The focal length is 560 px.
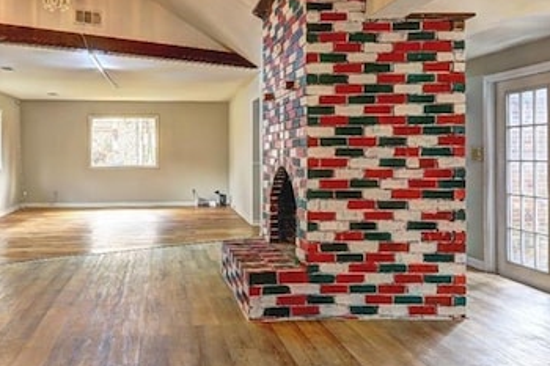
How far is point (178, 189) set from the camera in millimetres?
11821

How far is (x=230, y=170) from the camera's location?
1170cm

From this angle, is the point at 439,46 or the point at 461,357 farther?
the point at 439,46

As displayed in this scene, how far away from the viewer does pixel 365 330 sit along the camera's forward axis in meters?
3.68

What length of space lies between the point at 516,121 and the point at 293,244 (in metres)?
2.43

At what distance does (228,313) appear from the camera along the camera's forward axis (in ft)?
13.1

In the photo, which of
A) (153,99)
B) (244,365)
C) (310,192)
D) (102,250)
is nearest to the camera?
(244,365)

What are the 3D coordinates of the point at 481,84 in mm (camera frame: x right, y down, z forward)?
(2036, -993, 5724)

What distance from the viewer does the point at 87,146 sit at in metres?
11.5

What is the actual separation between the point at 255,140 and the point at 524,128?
13.8 ft

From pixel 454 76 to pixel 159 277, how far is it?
3.03 metres

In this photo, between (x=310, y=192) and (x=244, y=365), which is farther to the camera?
(x=310, y=192)

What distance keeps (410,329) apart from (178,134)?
28.6 feet

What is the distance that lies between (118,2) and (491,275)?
474 cm

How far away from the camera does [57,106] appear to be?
1128 cm

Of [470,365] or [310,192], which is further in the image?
[310,192]

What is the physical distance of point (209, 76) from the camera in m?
7.94

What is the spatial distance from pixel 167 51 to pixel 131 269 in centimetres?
252

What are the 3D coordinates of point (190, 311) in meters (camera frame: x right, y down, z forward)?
(-0.61, 0.92, 4.02)

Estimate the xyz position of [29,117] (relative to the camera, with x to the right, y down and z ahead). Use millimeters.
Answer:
(-5146, -1375, 11164)

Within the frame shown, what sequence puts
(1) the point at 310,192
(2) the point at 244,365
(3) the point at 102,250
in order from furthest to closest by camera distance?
(3) the point at 102,250
(1) the point at 310,192
(2) the point at 244,365

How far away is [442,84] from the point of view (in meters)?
3.94

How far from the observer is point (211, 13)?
5571 mm
